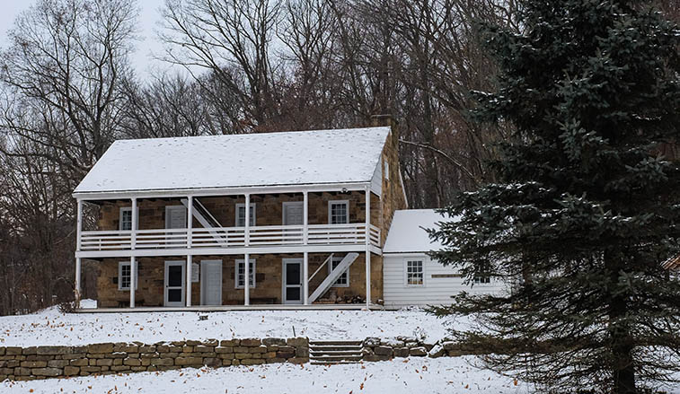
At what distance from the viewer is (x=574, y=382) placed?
11.8m

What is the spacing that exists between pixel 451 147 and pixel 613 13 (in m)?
24.7

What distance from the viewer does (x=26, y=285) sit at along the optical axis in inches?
1235

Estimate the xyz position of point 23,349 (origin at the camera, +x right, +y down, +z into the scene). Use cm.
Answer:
(-707, 341, 1905)

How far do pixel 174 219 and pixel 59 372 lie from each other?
428 inches

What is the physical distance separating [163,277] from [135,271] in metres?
1.13

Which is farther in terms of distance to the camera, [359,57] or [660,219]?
[359,57]

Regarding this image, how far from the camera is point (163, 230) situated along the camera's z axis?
90.4 feet

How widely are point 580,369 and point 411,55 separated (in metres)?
22.1

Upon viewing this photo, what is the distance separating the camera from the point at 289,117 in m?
40.6

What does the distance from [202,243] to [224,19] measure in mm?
20404

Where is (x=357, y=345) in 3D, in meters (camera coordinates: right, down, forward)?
(0.37, 3.24, 18.53)

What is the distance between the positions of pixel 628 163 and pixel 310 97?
30363 mm

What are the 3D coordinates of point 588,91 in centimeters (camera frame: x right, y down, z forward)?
(311, -131, 1065)

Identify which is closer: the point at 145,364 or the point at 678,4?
the point at 145,364

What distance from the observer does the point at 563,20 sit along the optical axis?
11.7 m

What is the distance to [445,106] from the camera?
34688 millimetres

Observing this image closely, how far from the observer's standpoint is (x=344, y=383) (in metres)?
15.7

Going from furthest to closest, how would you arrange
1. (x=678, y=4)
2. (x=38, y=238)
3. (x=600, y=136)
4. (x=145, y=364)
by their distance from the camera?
(x=38, y=238) → (x=678, y=4) → (x=145, y=364) → (x=600, y=136)

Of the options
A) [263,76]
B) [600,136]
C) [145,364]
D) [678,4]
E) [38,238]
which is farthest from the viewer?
[263,76]

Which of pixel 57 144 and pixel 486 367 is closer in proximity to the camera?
pixel 486 367

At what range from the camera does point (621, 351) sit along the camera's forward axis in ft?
36.6

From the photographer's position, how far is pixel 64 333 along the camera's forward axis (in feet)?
69.9
